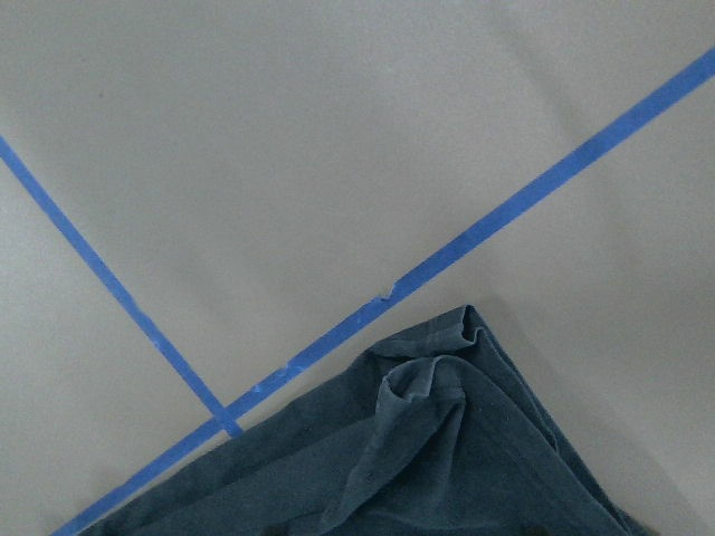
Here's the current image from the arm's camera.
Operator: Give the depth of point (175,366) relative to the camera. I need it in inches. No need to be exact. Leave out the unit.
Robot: 12
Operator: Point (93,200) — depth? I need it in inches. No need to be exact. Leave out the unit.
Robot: 12
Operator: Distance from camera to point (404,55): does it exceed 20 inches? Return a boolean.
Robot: False
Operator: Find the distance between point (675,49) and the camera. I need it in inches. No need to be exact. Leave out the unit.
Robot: 9
